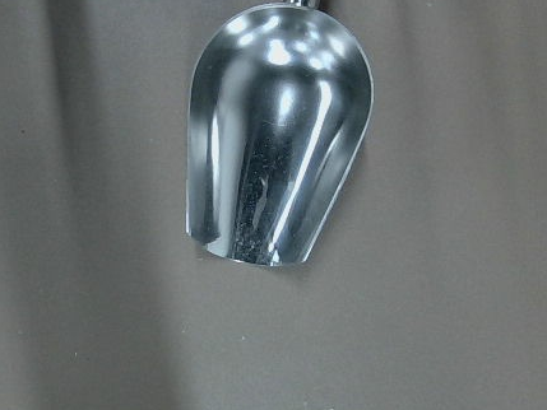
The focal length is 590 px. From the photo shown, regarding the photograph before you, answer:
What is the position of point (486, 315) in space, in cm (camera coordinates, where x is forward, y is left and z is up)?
(36.0, -12.4, -6.5)

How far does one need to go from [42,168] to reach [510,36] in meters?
0.287

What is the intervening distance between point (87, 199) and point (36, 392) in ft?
0.398

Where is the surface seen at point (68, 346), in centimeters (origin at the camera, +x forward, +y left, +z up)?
(34.8, 12.3, -8.6)

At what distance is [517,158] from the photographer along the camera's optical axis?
35.7 centimetres

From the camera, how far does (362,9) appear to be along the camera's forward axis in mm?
349

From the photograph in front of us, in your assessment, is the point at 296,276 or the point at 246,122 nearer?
the point at 246,122

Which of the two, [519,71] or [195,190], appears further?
[519,71]

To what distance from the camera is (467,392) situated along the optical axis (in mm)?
361

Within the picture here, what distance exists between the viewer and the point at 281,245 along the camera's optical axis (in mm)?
330

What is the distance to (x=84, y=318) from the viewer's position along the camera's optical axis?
1.141ft

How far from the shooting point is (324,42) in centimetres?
30.6

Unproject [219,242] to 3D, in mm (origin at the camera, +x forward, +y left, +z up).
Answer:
(332, 30, -21)

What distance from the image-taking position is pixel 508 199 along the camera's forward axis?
1.173ft

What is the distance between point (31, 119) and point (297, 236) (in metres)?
0.173

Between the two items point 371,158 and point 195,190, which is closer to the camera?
point 195,190

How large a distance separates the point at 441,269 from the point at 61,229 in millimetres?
227

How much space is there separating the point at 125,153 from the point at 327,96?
123 mm

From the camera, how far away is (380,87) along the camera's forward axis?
35.1 cm

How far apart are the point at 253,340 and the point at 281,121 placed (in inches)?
5.19

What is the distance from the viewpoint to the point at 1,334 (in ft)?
1.134
